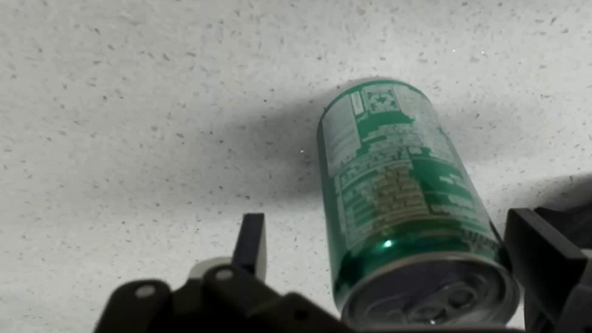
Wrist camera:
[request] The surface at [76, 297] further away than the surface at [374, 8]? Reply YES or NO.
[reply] YES
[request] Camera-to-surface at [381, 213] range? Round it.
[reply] About 14 cm.
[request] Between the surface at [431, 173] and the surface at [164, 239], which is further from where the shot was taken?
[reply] The surface at [164, 239].
